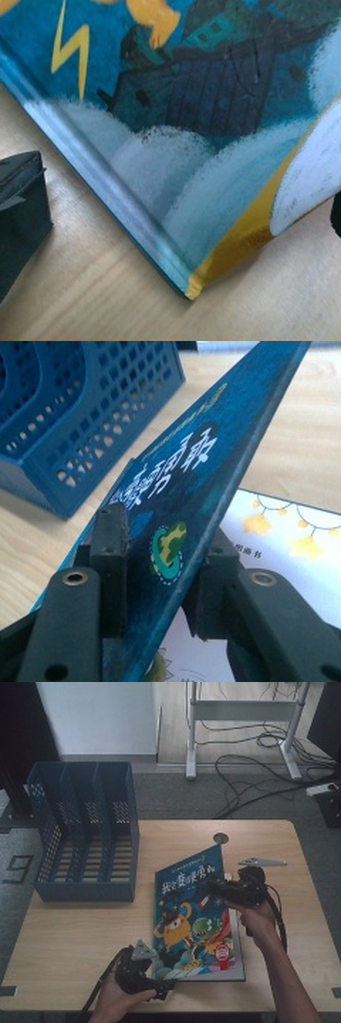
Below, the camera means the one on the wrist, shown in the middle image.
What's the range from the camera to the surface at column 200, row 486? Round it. 9 centimeters
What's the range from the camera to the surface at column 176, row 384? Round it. 42 centimeters
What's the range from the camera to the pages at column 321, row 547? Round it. 24 centimeters
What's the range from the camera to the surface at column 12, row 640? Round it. 6 centimeters
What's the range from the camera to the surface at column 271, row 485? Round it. 28 centimeters
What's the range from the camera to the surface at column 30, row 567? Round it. 30 centimeters
